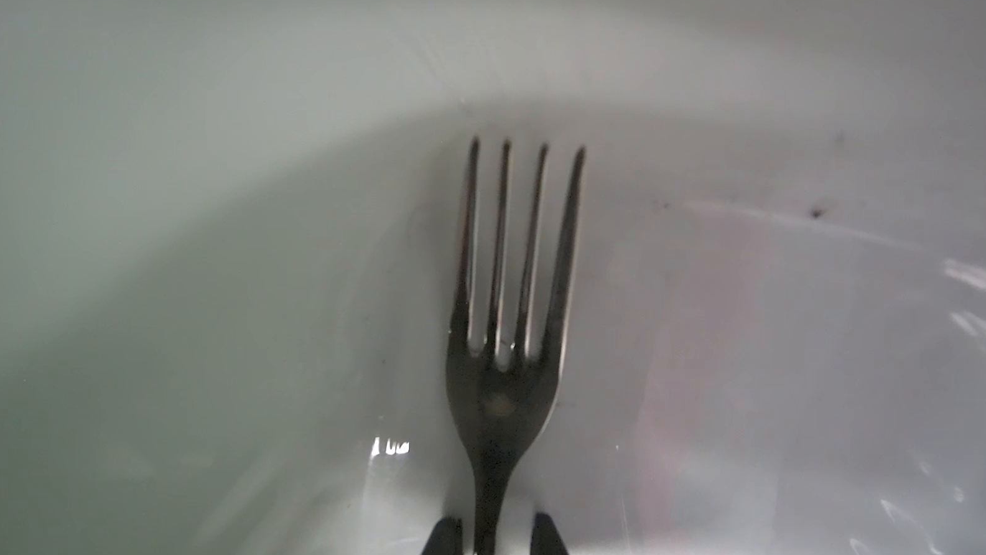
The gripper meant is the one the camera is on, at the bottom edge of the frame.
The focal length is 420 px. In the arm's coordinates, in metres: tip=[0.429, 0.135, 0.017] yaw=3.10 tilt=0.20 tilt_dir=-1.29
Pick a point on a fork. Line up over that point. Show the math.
Fork: pixel (503, 379)
Where the gripper would land: (491, 543)
Gap right in the image ≈ 0.003 m
Gap up in the image ≈ 0.040 m
Image right, in the arm's axes = (cos(yaw), sin(yaw)) = (cos(3.10), sin(3.10)) = (-0.999, 0.042)
Image up, in the arm's axes = (-sin(yaw), cos(yaw)) = (-0.042, -0.999)
Move = gap right * image right + gap up * image up = 0.003 * (-0.999, 0.042) + 0.040 * (-0.042, -0.999) = (-0.005, -0.040) m
Goal = tip + move = (0.429, 0.135) + (-0.005, -0.040) = (0.424, 0.095) m
Length of the move = sqrt((-0.005)^2 + (-0.040)^2) = 0.040 m
Already lined up (within 0.02 m)? 0.040 >= 0.02, so no
